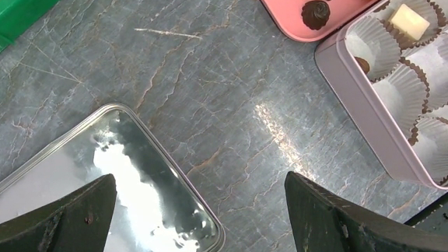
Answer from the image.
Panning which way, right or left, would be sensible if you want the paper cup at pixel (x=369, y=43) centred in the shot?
right
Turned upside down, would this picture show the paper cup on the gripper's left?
yes
